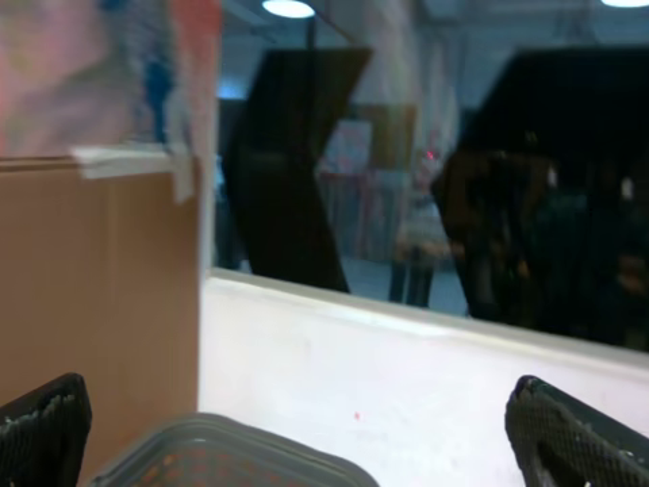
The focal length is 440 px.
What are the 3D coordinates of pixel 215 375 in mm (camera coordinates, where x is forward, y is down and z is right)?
(903, 275, -228)

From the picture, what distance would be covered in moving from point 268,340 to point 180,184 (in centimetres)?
33.6

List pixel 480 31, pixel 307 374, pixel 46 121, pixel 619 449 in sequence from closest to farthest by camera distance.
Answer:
pixel 619 449, pixel 46 121, pixel 480 31, pixel 307 374

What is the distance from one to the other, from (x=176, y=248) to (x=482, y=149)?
21.21 inches

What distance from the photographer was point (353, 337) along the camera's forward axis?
2.571ft

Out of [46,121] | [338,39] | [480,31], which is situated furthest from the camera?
[338,39]

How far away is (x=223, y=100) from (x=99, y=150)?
0.302 m

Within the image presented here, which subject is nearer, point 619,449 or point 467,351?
point 619,449

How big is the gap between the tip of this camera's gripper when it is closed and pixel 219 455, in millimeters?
546

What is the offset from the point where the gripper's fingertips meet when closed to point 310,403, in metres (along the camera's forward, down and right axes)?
(0.741, 0.272, -0.021)

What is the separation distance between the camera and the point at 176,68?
70.8 centimetres

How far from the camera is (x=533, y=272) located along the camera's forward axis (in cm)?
70.5

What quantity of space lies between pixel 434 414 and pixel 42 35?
790mm

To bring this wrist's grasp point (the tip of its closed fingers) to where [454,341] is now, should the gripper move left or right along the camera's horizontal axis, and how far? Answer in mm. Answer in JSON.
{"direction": "right", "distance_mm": 217}

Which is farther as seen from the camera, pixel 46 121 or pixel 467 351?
pixel 467 351

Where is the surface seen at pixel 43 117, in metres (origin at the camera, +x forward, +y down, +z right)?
(0.510, -0.154, -0.342)

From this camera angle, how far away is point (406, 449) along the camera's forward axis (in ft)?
2.566

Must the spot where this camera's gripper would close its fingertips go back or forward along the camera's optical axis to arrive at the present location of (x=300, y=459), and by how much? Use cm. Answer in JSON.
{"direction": "forward", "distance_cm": 43.4}

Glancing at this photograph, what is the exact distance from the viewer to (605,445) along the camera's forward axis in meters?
0.069

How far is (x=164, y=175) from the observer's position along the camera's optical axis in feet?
2.359

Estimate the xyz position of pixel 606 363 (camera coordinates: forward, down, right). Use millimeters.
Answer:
(661, 174, 408)

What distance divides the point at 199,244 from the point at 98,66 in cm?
36.5

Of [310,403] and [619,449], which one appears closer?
[619,449]

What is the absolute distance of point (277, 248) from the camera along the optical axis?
0.844 meters

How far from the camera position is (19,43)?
47.1 cm

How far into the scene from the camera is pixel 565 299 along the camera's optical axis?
69.6 cm

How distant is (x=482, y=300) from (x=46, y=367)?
65.6cm
